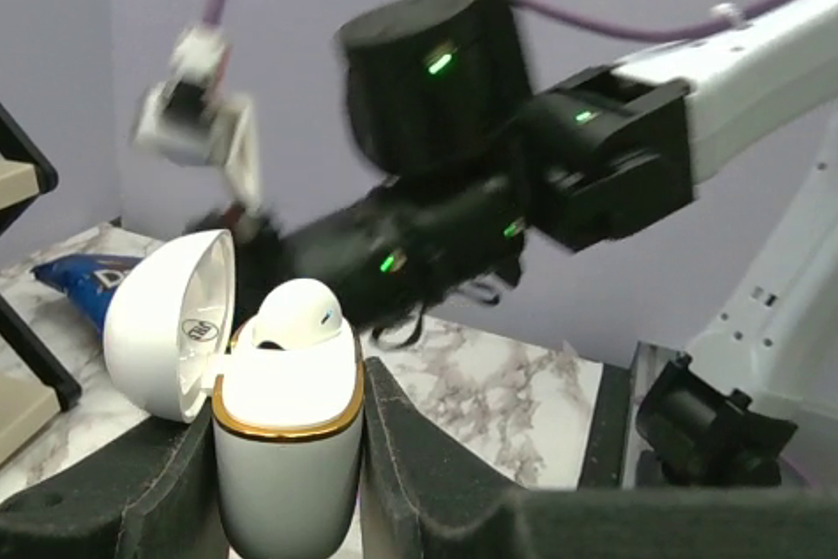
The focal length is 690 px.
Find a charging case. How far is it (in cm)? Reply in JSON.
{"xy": [284, 406], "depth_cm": 9.9}
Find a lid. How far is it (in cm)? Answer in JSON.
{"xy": [168, 323], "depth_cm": 9.5}
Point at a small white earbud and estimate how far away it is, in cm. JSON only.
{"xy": [300, 314], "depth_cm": 12.1}
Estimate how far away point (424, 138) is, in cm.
27.5
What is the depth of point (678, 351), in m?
0.774
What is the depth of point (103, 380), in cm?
66.5
